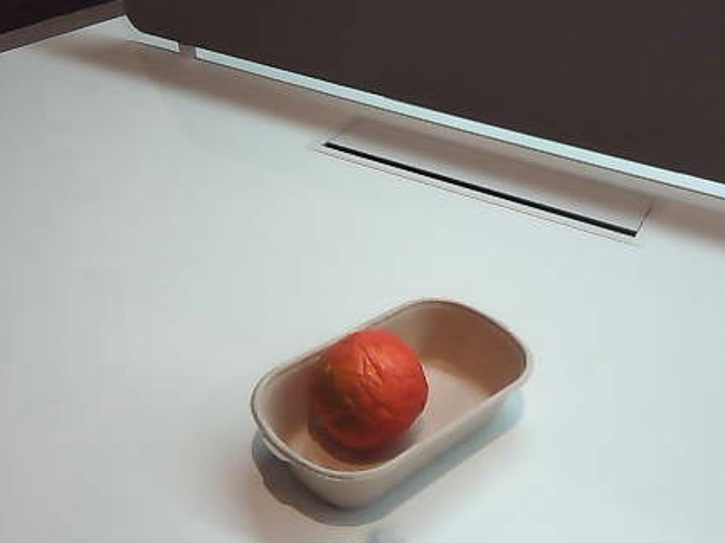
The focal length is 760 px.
Question: From where the camera is, is pixel <461, 402> the more distant one compared to pixel <15, 57>? (yes/no)
Answer: No

Question: Need depth of pixel <369, 135> from the camera. I need it in cm.
Answer: The camera is 92.0 centimetres from pixel <369, 135>.

Question: How far off is pixel <15, 57> from pixel <352, 367>, in cm?
Answer: About 84.4 centimetres, straight-line.

